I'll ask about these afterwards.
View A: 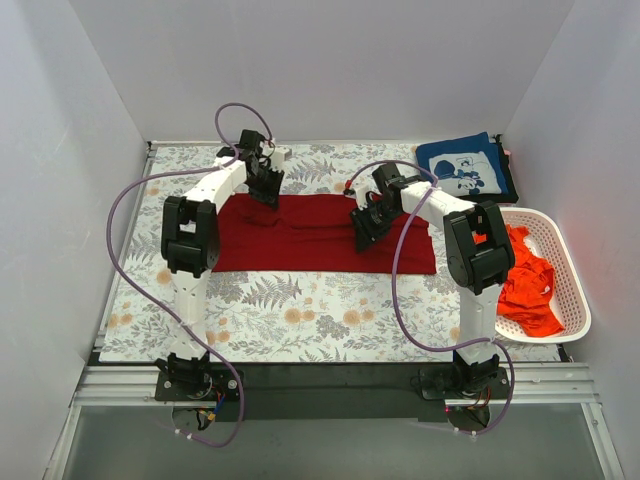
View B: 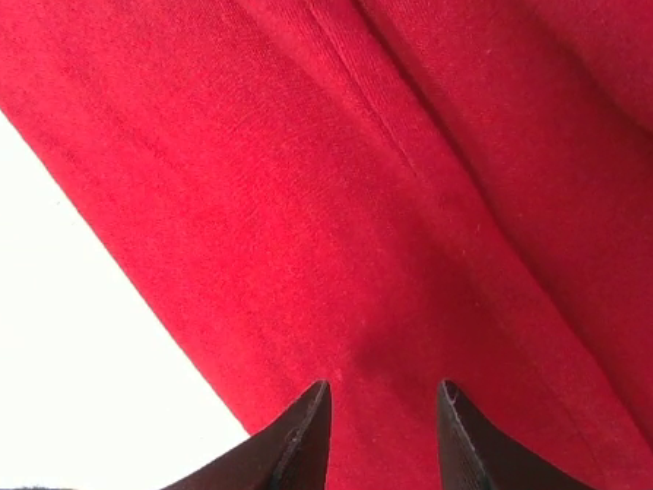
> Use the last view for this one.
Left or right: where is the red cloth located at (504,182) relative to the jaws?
Right
